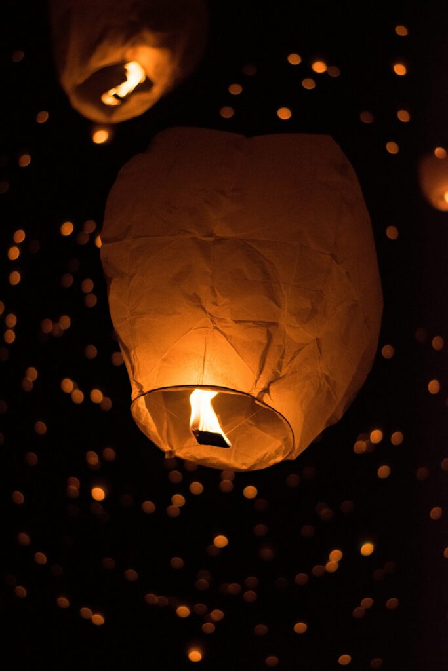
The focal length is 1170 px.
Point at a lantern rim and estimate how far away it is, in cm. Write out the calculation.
Position in the image: (227, 392)
Edge pixels: (134, 398), (294, 439)
Span in the image = sqrt((294 - 134)^2 + (439 - 398)^2) = 165 px
Physical span: about 36.2 cm
Depth = focal length * physical span / span in the image = 1170 * 36.2 / 165 = 256.7 cm
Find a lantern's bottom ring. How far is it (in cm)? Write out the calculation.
Position in the image: (237, 424)
Edge pixels: (131, 409), (293, 443)
Span in the image = sqrt((293 - 131)^2 + (443 - 409)^2) = 166 px
Physical span: about 39.9 cm
Depth = focal length * physical span / span in the image = 1170 * 39.9 / 166 = 281.2 cm
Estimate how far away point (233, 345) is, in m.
2.518
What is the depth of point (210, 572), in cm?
289.4
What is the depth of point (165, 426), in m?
2.804
